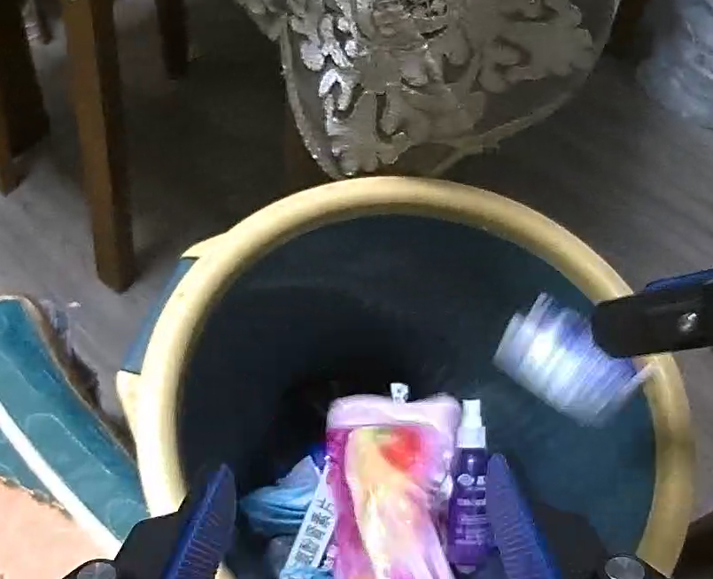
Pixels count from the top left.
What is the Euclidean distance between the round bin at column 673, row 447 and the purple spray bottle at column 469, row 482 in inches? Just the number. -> 7.3
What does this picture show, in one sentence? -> A round, dark-lined bin with a cream rim stands on a wooden floor, holding a pink packet, a purple spray bottle and other items, with dark gripper parts at the edges of the view.
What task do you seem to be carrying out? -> Moving items into or out of a bin
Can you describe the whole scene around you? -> You are looking down at a round bin with a cream rim and a dark blue-green inside, with a colourful pink packet and a purple bottle near the bottom of the view. A blurred white and blue item is next to a dark gripper part on the right. Behind the bin are wooden furniture legs, a hanging silvery lace cloth and a grey wooden floor.
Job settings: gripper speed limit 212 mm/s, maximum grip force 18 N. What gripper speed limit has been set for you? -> 212 mm/s
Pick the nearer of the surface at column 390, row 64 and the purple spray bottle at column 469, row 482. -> surface at column 390, row 64
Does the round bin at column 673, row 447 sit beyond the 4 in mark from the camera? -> Yes
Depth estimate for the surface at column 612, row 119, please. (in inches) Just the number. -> 37.3
